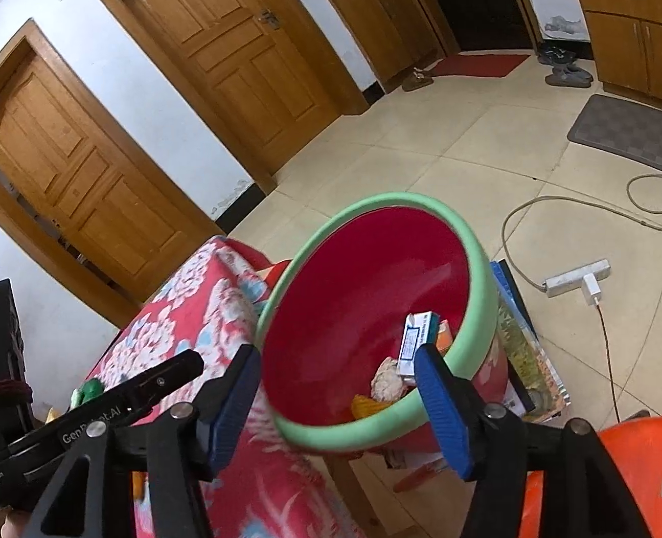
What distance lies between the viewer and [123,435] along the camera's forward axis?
0.067m

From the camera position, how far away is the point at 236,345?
273 mm

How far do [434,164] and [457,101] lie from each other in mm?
622

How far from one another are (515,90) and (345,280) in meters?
1.610

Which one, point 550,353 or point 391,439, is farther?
point 550,353

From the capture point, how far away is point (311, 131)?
2.157 metres

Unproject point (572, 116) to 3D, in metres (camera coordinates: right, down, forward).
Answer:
(1.022, -0.650, 0.920)

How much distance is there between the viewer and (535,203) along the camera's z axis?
811 mm

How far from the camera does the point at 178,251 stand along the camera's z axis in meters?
2.003

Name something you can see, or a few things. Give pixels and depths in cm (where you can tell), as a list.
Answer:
- orange plastic stool (642, 492)
- white medicine box (414, 342)
- crumpled tissue (386, 377): 42.4 cm

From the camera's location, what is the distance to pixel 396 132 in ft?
5.170

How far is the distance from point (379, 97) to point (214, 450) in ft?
7.965

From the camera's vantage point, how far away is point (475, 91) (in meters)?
1.441

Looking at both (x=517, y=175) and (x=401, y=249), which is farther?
(x=517, y=175)

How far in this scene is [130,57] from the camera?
1.166 meters

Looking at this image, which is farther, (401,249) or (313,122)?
(313,122)

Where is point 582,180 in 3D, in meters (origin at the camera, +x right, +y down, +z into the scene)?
(0.809, -0.286, 0.741)

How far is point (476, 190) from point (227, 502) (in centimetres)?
110.5
